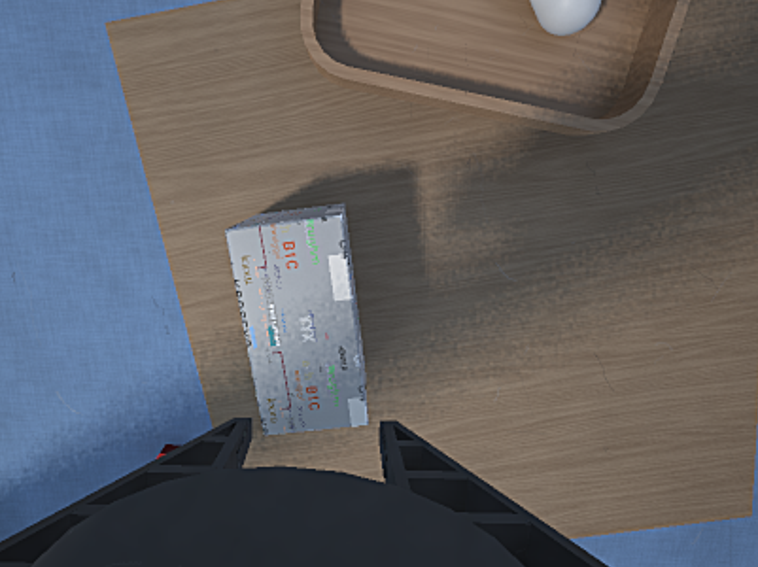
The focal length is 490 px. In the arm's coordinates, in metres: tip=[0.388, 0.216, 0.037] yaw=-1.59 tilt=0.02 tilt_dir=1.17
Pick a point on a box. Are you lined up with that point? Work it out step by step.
Box: at (301, 318)
Where the gripper would land: (328, 340)
Error right in the picture ≈ -0.011 m
Error up in the picture ≈ 0.010 m
Picture right, in the arm's axes = (cos(yaw), sin(yaw)) = (cos(-1.59), sin(-1.59)) = (-0.019, -1.000)
Picture up, in the arm's axes = (-sin(yaw), cos(yaw)) = (1.000, -0.019)
Move = error right × picture right + error up × picture up = -0.011 × (-0.019, -1.000) + 0.010 × (1.000, -0.019) = (0.010, 0.011) m
New position = tip + move = (0.388, 0.216) + (0.010, 0.011) = (0.398, 0.227) m
Distance to move = √(0.010² + 0.011²) = 0.015 m
Lined up (within 0.02 m)? 0.015 < 0.02, so yes
